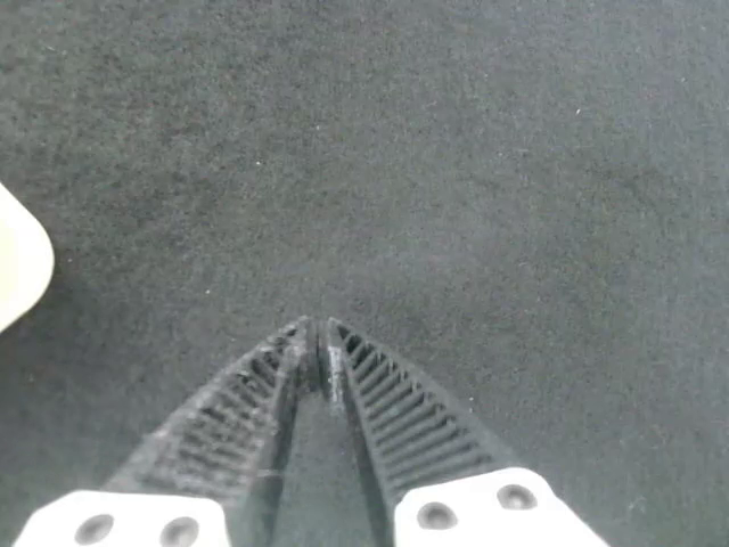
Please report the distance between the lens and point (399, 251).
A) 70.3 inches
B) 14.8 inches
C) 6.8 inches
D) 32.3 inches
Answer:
C
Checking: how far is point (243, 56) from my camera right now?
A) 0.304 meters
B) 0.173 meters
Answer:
B
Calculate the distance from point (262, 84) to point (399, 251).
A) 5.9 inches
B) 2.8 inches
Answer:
B
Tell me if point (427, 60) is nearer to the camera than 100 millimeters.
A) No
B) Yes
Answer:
A
